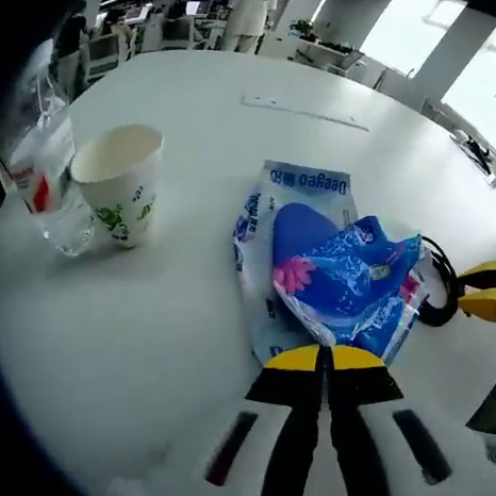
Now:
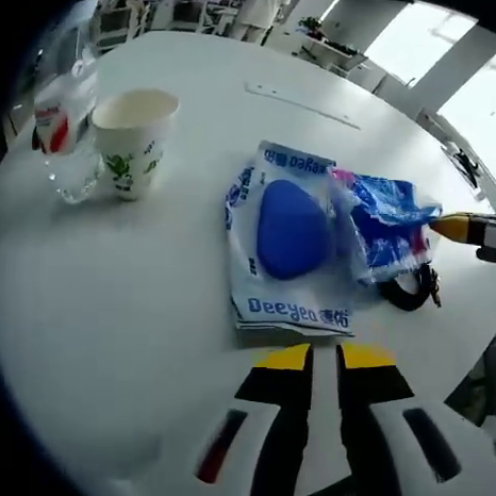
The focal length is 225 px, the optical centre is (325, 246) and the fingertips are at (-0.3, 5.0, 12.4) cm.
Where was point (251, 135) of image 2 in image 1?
[253, 154]
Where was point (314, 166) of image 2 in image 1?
[326, 182]
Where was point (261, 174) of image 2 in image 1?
[269, 199]
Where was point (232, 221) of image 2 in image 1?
[243, 260]
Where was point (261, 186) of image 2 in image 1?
[271, 213]
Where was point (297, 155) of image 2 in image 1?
[307, 173]
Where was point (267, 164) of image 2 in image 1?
[275, 186]
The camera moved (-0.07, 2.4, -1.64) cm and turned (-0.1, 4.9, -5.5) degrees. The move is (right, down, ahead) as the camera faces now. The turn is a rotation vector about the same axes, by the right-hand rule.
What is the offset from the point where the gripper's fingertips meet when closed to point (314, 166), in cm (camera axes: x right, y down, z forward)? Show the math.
In image 1: (326, 182)
Lens distortion: too large to triangulate
Estimated depth ≈ 26.4 cm
Right of the camera ≈ -1.3 cm
Down from the camera ≈ -9.8 cm
From the fingertips = (right, down, depth) - fingertips = (-1.3, -9.8, 26.4) - (-0.3, 5.0, 12.4) = (-1.0, -14.8, 14.0) cm
Would closing now pinch that exact spot? no
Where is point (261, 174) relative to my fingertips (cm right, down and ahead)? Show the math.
In image 1: (269, 199)
Lens distortion: too large to triangulate
Estimated depth ≈ 22.7 cm
Right of the camera ≈ -6.9 cm
Down from the camera ≈ -7.8 cm
From the fingertips = (right, down, depth) - fingertips = (-6.9, -7.8, 22.7) - (-0.3, 5.0, 12.4) = (-6.6, -12.8, 10.3) cm
Would closing now pinch that exact spot? no
